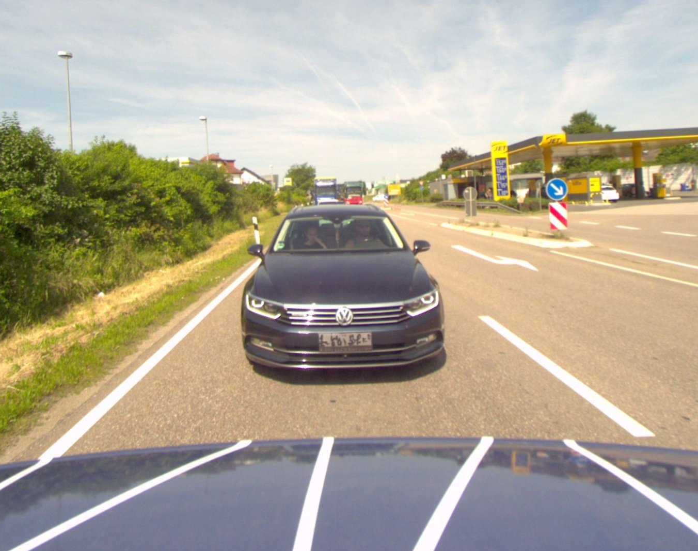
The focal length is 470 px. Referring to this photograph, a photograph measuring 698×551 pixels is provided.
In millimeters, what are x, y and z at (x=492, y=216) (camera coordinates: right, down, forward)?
(9396, -4036, 31413)

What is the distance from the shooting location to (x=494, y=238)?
53.8 ft

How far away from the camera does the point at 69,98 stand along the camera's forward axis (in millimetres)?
20814

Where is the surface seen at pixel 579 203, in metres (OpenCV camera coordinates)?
(19.11, -6.21, 39.72)

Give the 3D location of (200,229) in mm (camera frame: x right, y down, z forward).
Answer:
(-6377, -1975, 19545)

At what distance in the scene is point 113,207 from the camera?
43.8ft

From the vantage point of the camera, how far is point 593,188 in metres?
38.1

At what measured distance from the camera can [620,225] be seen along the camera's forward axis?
21.0 m

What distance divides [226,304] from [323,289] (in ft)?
13.0

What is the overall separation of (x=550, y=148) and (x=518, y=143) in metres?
2.85

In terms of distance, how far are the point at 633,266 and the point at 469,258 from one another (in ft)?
11.6

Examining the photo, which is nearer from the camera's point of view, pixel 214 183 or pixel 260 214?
pixel 214 183

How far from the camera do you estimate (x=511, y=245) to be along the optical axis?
1453cm

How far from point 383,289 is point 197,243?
14751 mm

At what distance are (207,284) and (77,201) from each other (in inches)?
212

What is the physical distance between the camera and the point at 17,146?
9.68m

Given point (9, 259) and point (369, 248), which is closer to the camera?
point (369, 248)

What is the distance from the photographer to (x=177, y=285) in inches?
368

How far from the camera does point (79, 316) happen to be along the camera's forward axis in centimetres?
871

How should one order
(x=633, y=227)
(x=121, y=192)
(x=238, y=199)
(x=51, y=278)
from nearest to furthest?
(x=51, y=278)
(x=121, y=192)
(x=633, y=227)
(x=238, y=199)

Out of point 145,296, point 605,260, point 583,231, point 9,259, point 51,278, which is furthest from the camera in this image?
point 583,231

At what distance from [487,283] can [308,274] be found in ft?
17.4

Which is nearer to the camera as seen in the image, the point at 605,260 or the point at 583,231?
the point at 605,260
